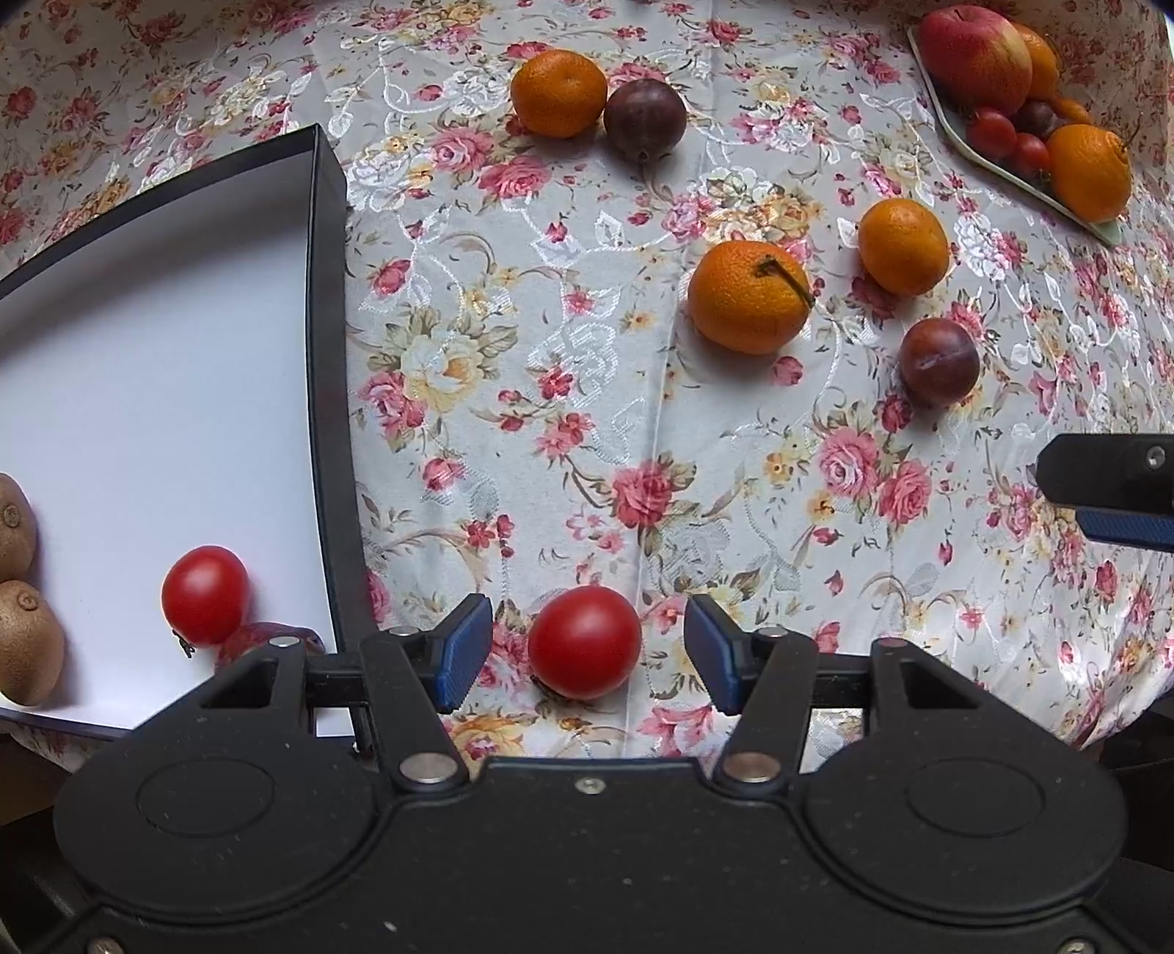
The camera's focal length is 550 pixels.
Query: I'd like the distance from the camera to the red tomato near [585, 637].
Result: From the look of it, the red tomato near [585, 637] is 151 millimeters from the camera.
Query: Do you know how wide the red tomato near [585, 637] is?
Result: The red tomato near [585, 637] is roughly 32 millimeters across.
